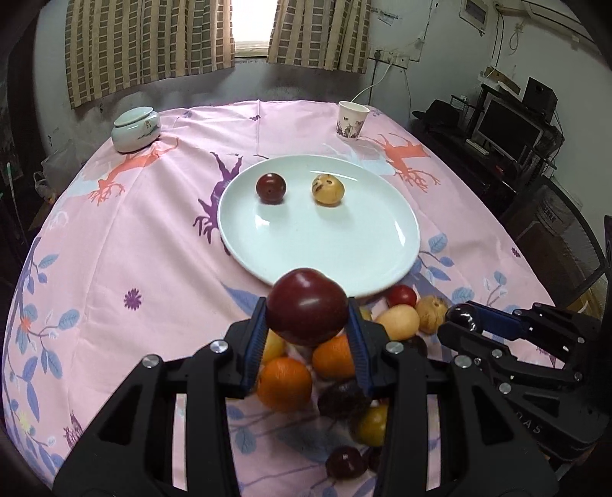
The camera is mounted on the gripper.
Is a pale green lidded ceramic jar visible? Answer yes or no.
Yes.
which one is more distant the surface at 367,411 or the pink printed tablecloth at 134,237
The pink printed tablecloth at 134,237.
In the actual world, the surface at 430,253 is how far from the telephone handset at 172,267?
I don't see any telephone handset in this image.
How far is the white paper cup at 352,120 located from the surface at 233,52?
Around 80.5 centimetres.
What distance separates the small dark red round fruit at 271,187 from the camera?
Around 29.8 centimetres.
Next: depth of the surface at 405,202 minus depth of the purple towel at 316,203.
I can't tell, because I don't see any purple towel.
